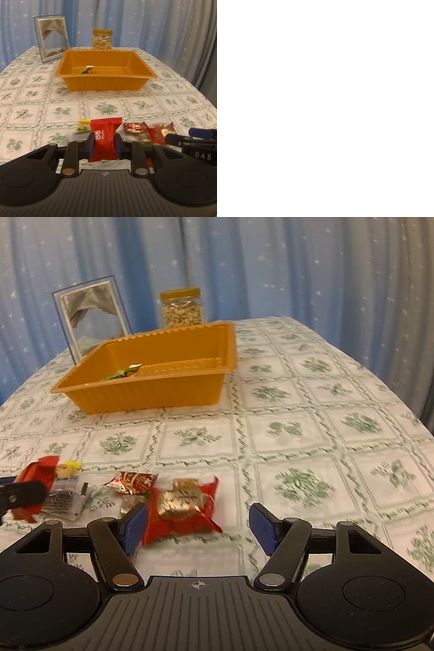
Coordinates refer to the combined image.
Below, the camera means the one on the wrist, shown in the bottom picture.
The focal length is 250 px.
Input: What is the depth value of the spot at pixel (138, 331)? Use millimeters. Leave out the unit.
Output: 816
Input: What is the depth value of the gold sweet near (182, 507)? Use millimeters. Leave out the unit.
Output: 170
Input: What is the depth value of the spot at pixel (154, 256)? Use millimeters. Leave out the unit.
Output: 630
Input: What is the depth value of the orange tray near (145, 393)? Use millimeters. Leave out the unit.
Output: 318
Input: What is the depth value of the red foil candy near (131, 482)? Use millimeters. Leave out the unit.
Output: 211
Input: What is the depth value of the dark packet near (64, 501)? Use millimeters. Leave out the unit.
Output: 195
